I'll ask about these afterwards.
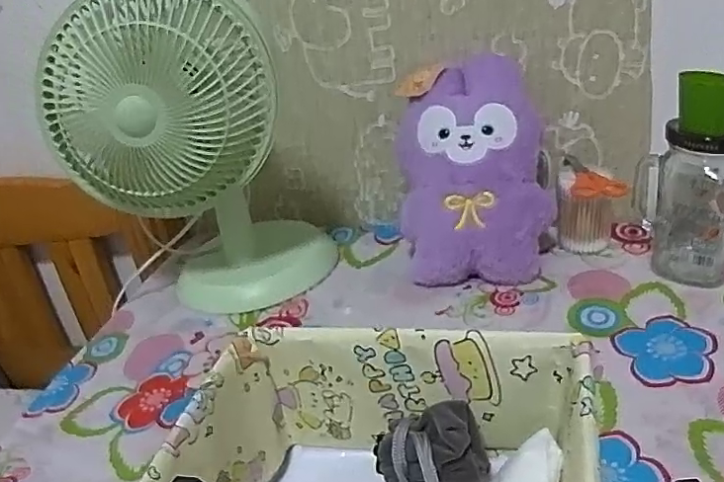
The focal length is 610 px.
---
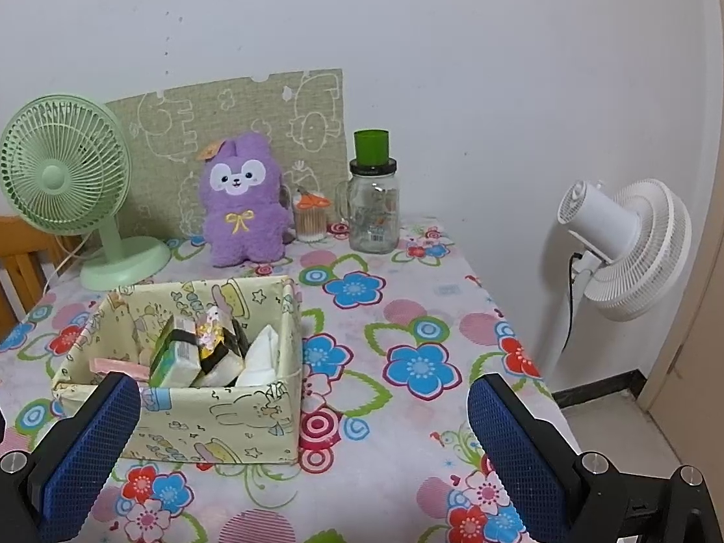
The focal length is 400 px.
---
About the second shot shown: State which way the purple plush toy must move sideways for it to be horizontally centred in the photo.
right
